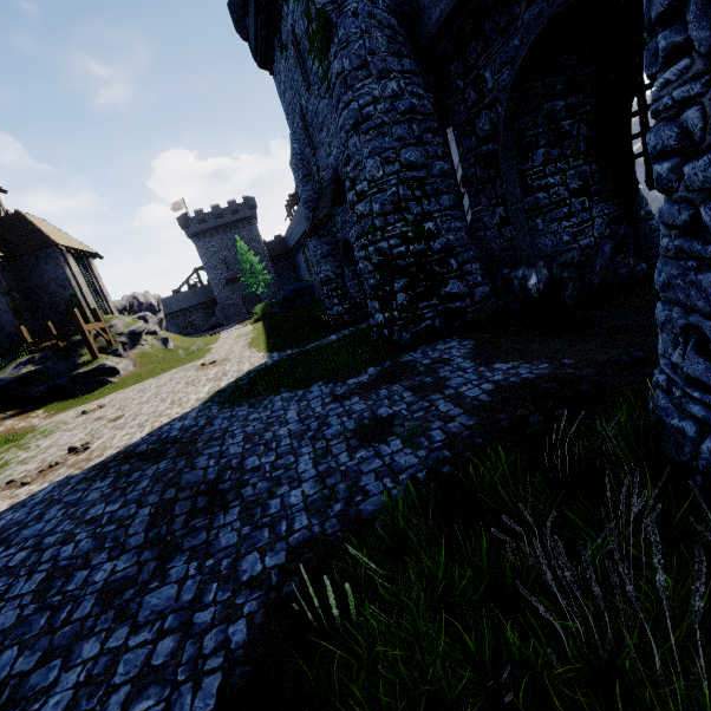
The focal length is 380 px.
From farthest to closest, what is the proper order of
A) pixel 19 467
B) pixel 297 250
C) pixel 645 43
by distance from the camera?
pixel 297 250 → pixel 19 467 → pixel 645 43

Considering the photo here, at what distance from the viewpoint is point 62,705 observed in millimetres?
3400

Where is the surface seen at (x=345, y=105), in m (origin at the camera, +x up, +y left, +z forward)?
(7.73, 0.33, 11.76)

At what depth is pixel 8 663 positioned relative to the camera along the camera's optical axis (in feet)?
13.3

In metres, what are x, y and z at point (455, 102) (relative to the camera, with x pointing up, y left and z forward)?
(8.03, -3.15, 12.11)

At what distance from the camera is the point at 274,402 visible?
1064 centimetres

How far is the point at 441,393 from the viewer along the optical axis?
769 cm

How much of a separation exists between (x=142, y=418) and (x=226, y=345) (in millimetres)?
14172

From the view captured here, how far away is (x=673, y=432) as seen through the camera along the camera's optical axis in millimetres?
4064

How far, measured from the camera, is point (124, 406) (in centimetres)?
1504

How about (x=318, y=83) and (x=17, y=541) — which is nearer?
(x=17, y=541)

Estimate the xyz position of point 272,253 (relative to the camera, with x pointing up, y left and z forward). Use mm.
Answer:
(16916, 13920, 62710)

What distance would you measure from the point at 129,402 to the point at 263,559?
45.9 ft

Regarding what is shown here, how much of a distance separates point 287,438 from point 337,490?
2733 millimetres

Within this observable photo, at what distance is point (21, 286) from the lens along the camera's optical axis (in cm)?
2593

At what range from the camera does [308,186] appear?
19.6m

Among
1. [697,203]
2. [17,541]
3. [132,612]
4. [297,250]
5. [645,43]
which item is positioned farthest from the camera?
[297,250]

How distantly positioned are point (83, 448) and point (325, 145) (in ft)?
45.1

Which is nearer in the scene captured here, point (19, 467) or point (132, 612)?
point (132, 612)

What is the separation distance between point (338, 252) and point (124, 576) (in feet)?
55.9

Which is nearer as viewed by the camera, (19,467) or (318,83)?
(19,467)

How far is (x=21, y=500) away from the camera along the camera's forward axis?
8067 millimetres

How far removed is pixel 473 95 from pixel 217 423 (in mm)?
11957
